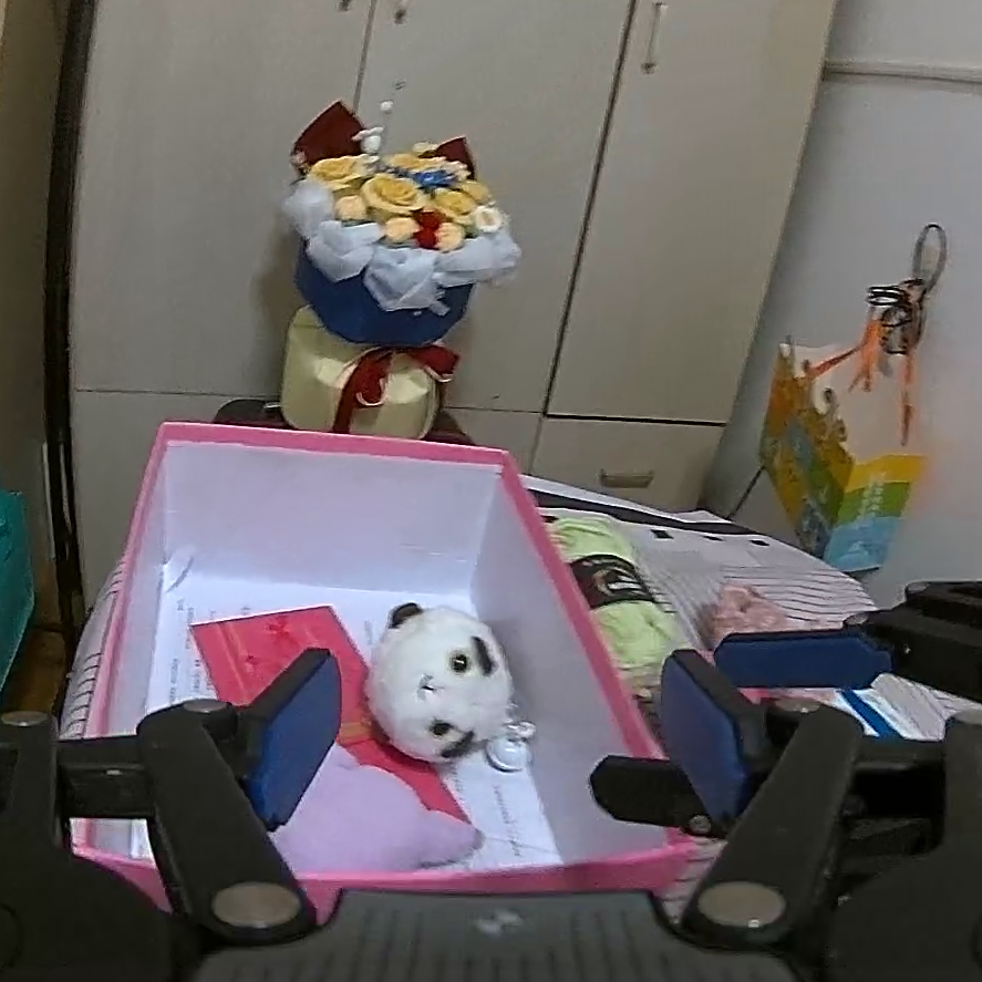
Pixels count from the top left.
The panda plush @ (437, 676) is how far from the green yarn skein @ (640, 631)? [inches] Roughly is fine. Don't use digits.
five inches

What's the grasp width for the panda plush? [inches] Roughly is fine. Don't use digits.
three inches

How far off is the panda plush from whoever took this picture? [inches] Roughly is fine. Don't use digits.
fifteen inches

